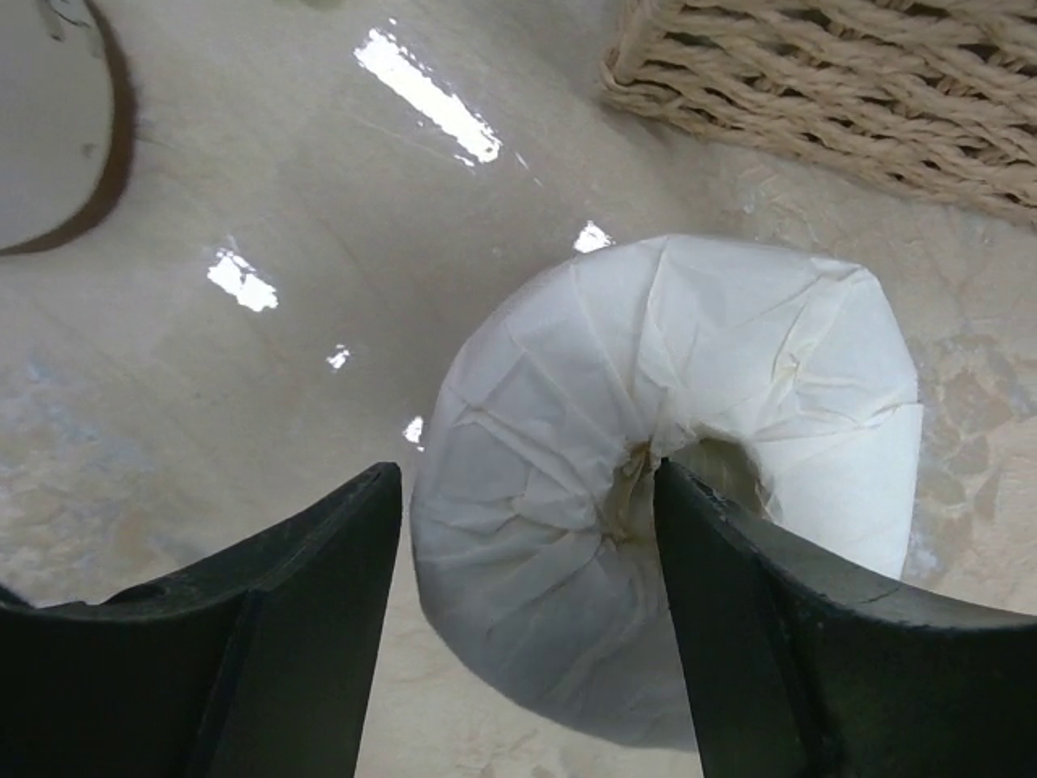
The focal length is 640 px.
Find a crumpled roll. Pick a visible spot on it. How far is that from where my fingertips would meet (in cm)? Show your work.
Where the fingertips would meet: at (525, 475), depth ≈ 14.9 cm
Crumpled roll: at (681, 324), depth ≈ 12.0 cm
Ahead = object depth − fingertip depth = 12.0 − 14.9 = -2.9 cm
Right of the fingertips ≈ 2.9 cm
Down from the fingertips ≈ -3.2 cm
Total distance = √(ahead² + right² + down²) = √((-2.9)² + 2.9² + (-3.2)²) = 5.2 cm
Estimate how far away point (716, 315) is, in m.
0.120
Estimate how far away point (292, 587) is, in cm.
8.3
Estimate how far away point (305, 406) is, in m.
0.235
